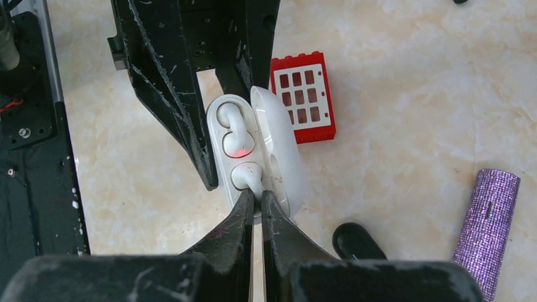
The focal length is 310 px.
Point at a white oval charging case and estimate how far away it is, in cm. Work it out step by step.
Location: (275, 153)
Endpoints: (215, 162), (296, 146)
Size in pixels = √((296 - 215)² + (162 - 146)²) = 83 px
Physical size ≈ 3.9 cm
Distance from the camera = focal length · physical size / size in pixels = 310 · 3.9 / 83 = 14.6 cm
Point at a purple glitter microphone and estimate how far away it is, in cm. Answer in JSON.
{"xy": [486, 225], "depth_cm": 28.9}
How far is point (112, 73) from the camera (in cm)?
41.1
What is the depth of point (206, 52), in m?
0.186
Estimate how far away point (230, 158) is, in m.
0.146
